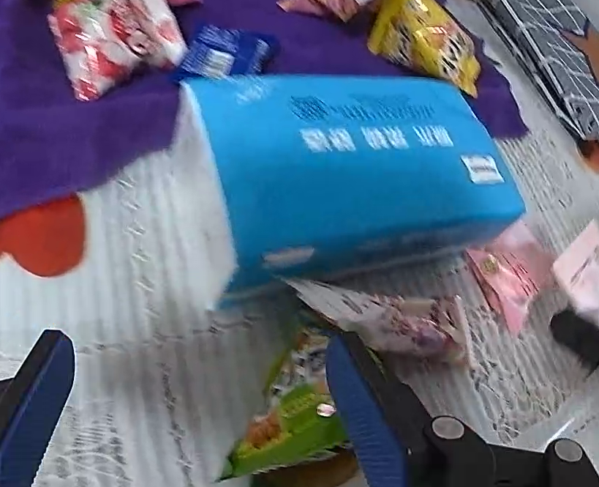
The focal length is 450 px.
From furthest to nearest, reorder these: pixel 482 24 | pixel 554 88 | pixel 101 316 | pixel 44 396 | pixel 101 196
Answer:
pixel 482 24 > pixel 554 88 > pixel 101 196 > pixel 101 316 > pixel 44 396

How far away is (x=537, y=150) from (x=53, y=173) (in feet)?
1.16

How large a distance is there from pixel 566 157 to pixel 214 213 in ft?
1.09

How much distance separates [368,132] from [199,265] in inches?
3.67

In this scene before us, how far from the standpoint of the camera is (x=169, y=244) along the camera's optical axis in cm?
19.9

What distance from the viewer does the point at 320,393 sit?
5.62 inches

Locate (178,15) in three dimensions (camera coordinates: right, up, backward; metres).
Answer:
(-0.077, 0.156, -0.272)

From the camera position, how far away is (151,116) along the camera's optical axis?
195 mm

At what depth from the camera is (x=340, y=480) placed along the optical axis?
0.552 feet

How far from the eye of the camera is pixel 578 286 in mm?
182

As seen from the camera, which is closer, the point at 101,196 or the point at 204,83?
the point at 204,83

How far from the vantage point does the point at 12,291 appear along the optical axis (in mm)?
164

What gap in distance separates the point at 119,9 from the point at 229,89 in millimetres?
103

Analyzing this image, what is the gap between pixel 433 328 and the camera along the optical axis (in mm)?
182

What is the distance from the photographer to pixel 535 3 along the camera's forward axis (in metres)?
0.50

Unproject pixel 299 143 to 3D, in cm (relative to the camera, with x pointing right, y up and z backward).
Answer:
(0.1, 3.8, -17.0)

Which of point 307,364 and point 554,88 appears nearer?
point 307,364

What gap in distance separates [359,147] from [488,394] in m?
0.14

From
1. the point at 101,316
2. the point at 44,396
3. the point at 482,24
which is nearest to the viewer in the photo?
the point at 44,396

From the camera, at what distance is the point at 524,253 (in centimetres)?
23.8

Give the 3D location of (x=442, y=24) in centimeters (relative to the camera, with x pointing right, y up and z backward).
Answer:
(10.2, 14.1, -26.6)

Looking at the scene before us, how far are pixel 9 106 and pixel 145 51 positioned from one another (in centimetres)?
8.5

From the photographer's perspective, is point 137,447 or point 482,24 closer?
point 137,447
